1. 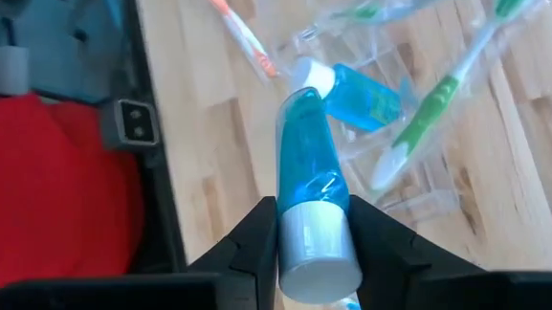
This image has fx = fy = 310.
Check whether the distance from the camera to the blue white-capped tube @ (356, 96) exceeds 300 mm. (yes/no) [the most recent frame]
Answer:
no
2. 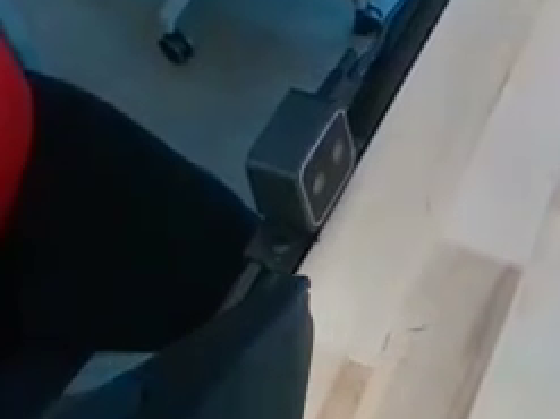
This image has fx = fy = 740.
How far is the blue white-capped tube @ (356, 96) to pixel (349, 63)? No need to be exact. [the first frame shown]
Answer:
68 mm
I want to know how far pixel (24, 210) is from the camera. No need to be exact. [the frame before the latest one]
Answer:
451 mm
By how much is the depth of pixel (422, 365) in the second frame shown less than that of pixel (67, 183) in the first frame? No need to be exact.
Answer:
192 mm
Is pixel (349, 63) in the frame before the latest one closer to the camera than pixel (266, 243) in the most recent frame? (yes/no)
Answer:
yes
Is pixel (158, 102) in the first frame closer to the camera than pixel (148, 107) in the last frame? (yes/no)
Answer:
yes
